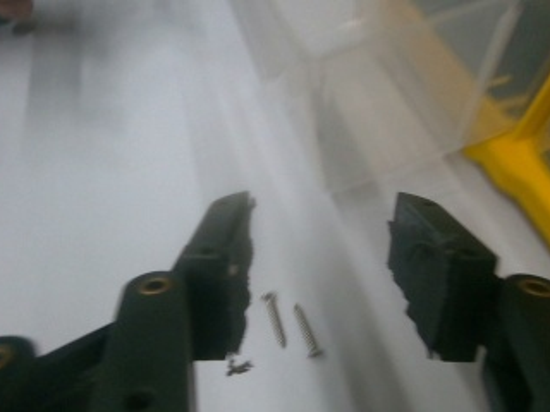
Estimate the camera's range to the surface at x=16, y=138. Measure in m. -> 0.256 meters.
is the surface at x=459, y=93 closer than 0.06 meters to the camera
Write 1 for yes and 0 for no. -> 0
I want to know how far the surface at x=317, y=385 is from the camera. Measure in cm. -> 15.7 centimeters.
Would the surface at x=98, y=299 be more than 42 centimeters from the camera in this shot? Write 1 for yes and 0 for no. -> 0
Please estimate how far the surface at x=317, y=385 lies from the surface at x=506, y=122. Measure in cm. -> 14.3 centimeters.
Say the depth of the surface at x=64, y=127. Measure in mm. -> 255 millimeters.
